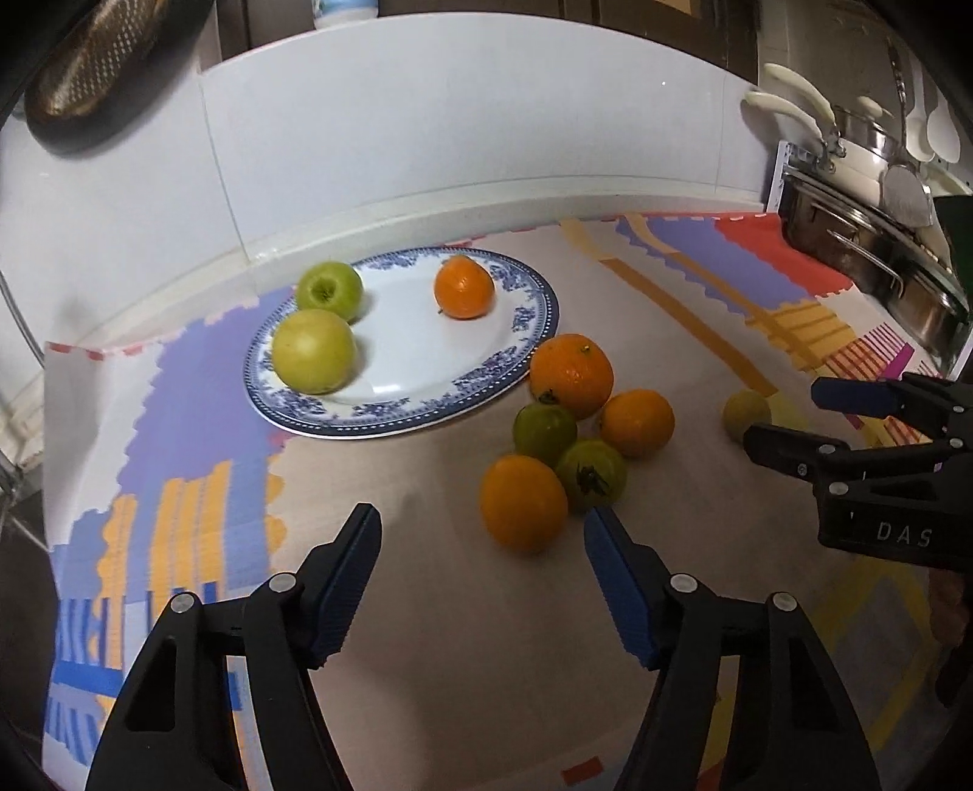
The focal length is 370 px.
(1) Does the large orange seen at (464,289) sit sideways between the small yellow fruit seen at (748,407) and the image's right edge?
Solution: No
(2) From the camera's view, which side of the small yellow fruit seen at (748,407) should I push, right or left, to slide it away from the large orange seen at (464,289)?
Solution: Left
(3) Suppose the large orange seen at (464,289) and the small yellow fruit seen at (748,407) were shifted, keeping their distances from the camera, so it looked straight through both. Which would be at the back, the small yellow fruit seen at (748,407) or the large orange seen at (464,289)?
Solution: The large orange
